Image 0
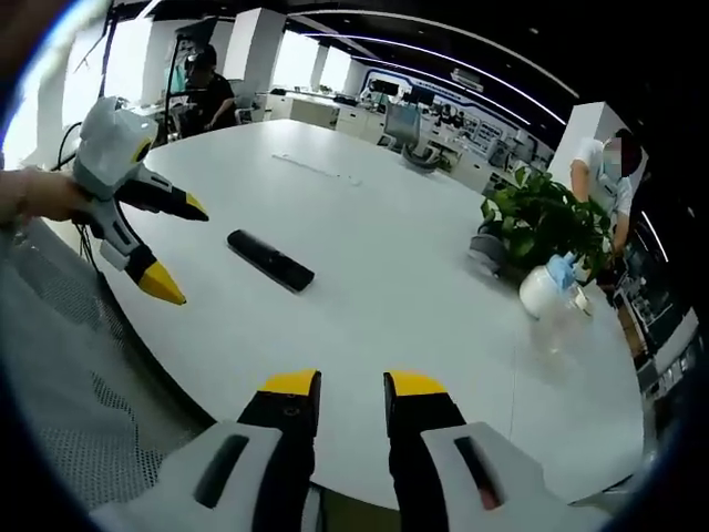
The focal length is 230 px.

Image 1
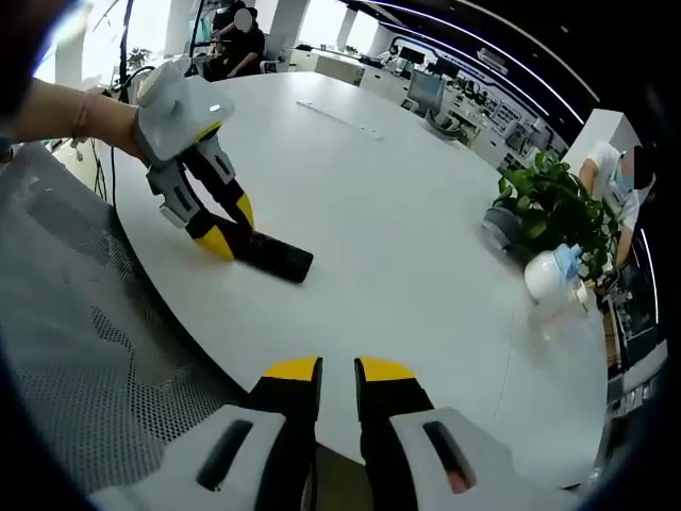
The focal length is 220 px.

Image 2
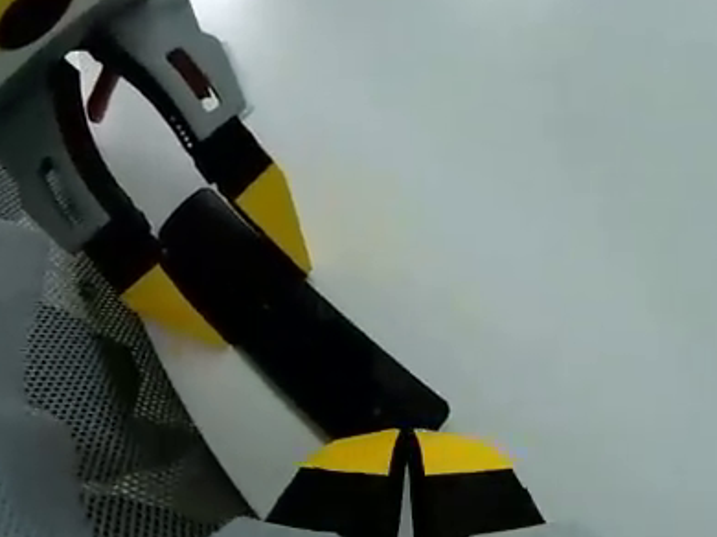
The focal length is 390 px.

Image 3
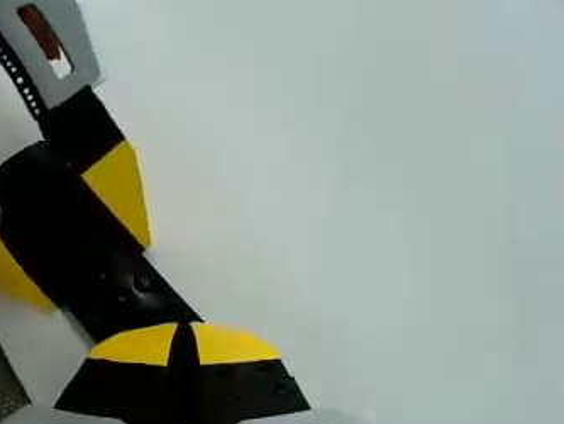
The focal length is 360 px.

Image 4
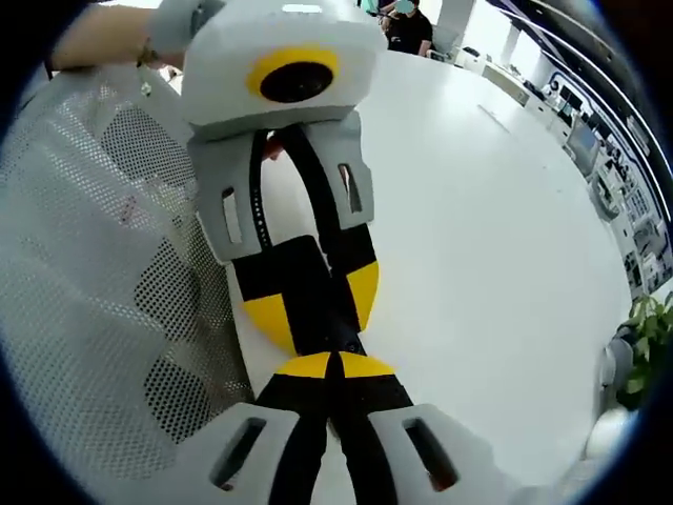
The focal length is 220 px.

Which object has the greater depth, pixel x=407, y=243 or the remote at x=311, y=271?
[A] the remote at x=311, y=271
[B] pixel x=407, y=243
[B] pixel x=407, y=243
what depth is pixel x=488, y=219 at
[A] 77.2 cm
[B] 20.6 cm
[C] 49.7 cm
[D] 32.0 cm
[B] 20.6 cm
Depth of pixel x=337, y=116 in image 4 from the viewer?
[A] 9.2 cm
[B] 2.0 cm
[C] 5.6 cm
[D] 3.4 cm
[A] 9.2 cm
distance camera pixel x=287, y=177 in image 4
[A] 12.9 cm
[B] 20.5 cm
[B] 20.5 cm
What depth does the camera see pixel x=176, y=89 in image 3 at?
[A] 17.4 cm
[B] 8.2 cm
[A] 17.4 cm
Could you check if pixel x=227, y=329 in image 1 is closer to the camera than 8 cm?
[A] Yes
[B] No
[B] No
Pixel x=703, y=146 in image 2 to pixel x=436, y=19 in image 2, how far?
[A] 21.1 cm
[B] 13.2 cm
[A] 21.1 cm
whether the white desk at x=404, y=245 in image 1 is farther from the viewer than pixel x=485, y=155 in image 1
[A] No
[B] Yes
[A] No
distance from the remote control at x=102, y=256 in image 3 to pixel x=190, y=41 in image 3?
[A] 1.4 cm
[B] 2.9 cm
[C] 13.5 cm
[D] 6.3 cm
[C] 13.5 cm
